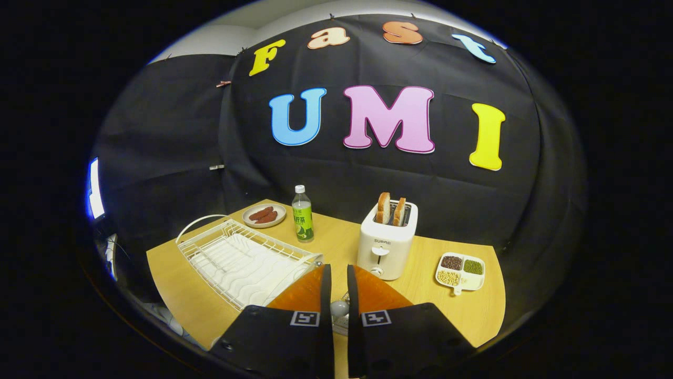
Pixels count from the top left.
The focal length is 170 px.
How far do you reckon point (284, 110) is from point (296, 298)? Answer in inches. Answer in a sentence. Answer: Between point (284, 110) and point (296, 298), the distance is 32.9 inches.
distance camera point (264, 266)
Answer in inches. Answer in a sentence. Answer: Point (264, 266) sits 16.0 inches from the camera.
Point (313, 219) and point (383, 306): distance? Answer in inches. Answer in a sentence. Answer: The actual distance between point (313, 219) and point (383, 306) is close to 26.3 inches.
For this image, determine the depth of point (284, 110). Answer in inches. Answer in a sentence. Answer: The camera sees point (284, 110) at a depth of 26.8 inches.
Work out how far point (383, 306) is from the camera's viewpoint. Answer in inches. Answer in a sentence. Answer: Point (383, 306) sits 2.8 inches from the camera.
